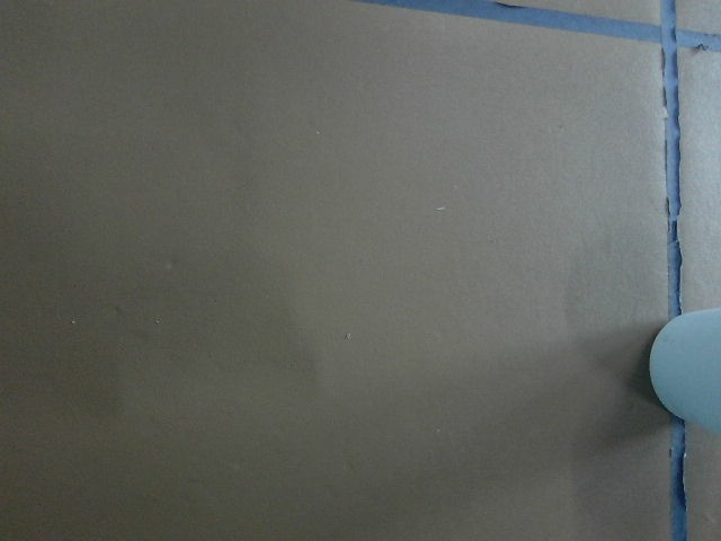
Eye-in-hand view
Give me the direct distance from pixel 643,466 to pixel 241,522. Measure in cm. Approximately 20.7 cm
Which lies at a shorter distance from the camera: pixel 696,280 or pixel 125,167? Pixel 125,167
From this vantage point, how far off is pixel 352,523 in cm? Approximately 24.3 cm
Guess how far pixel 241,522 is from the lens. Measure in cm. Approximately 23.3 cm
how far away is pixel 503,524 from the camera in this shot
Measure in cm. Approximately 25.8 cm
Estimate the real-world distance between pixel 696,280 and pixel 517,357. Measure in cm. Approximately 11.6 cm
